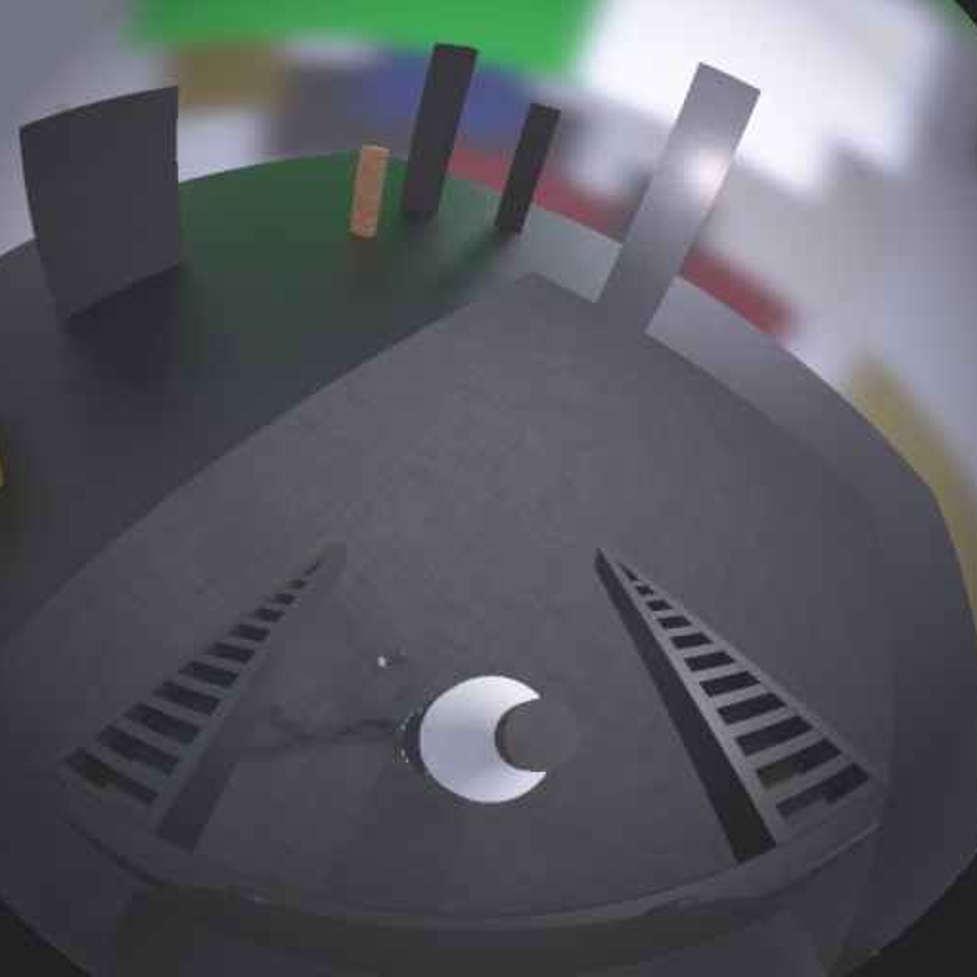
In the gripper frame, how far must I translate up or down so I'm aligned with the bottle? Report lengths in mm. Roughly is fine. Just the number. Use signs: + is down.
90
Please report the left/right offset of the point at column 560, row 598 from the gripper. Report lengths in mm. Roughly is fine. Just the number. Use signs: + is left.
-89
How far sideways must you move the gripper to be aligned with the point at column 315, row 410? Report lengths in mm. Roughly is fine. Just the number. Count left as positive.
195
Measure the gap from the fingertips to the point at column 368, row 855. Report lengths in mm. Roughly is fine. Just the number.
295
